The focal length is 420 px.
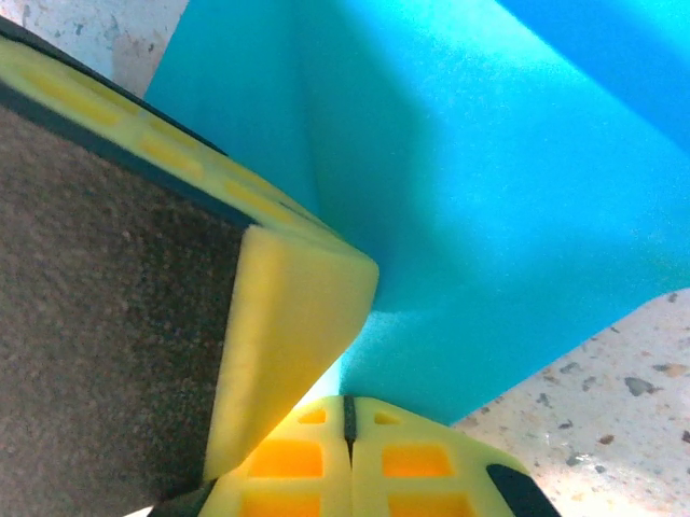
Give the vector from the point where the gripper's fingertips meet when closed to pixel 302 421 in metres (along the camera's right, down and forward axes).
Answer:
(-0.009, -0.005, -0.016)

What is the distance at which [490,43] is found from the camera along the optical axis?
6.4cm

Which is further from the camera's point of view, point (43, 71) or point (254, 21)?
point (254, 21)

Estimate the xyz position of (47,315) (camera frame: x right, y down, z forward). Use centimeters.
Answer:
(-2.7, 0.5, 3.8)

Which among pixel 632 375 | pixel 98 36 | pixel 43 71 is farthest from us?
pixel 98 36

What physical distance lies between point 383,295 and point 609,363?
0.131 feet

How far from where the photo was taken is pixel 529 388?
0.251ft

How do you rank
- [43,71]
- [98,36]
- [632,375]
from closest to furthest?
1. [43,71]
2. [632,375]
3. [98,36]

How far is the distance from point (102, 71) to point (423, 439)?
0.102m

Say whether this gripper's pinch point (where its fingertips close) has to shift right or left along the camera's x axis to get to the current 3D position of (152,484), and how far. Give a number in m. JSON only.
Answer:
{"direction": "left", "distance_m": 0.025}

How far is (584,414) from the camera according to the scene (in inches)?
2.91

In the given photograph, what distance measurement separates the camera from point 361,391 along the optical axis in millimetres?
89

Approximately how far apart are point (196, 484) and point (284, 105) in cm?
6.4

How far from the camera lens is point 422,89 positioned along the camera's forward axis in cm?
6.9

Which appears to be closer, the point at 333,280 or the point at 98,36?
the point at 333,280

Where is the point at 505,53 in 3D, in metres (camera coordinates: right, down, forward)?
(0.024, -0.032, 0.063)

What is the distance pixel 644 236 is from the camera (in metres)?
0.063

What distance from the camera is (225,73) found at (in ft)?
0.271

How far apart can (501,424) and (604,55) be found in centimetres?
6.5

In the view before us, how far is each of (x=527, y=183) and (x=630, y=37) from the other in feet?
0.076

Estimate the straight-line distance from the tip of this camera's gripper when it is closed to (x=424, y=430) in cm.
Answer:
2.4

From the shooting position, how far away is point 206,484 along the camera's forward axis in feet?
0.185

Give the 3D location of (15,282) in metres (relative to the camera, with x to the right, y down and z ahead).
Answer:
(-0.028, 0.002, 0.035)

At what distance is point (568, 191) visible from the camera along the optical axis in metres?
0.065

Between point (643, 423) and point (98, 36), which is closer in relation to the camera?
point (643, 423)

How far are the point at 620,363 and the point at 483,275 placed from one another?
26 millimetres
